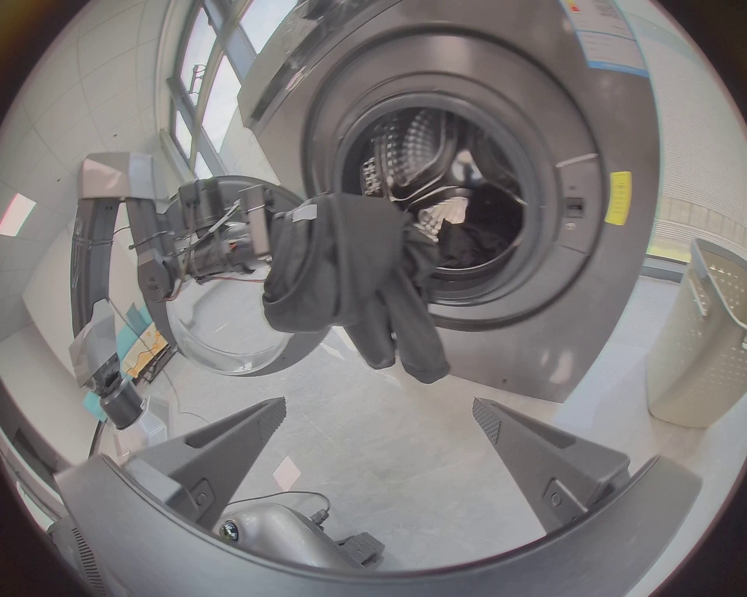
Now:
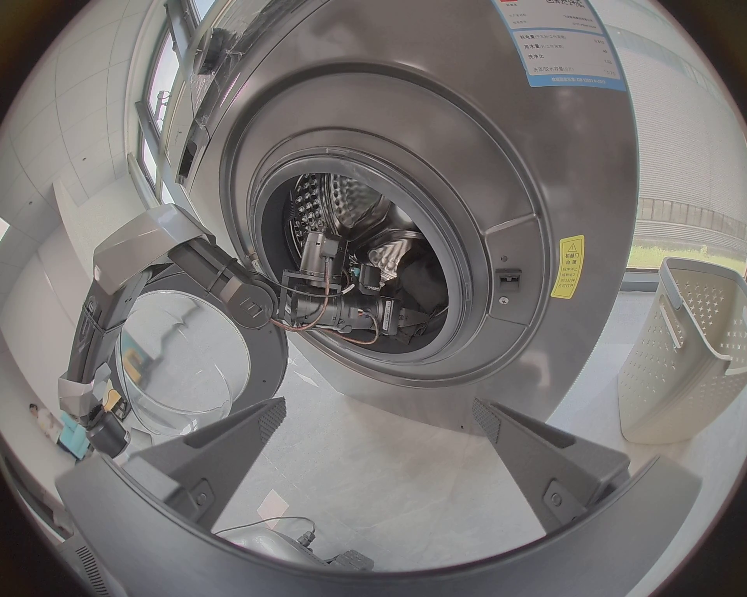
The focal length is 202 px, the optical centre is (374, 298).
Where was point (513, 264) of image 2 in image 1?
[578, 194]
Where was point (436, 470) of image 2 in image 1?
[475, 426]
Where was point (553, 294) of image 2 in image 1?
[608, 220]
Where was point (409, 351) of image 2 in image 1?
[470, 289]
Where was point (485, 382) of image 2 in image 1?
[542, 319]
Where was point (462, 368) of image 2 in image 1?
[522, 303]
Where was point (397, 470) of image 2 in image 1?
[435, 424]
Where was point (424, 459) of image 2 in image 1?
[463, 414]
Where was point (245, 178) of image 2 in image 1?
[335, 114]
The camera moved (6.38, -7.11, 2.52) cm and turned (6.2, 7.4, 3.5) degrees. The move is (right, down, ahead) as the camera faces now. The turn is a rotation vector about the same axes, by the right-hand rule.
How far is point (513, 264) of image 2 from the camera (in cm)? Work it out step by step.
Same point in image 1: (578, 194)
Lens distortion: too large to triangulate
Depth ~ 13.8 cm
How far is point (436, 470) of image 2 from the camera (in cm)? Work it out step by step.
Same point in image 1: (475, 426)
Lens distortion: too large to triangulate
Depth ~ 37.8 cm
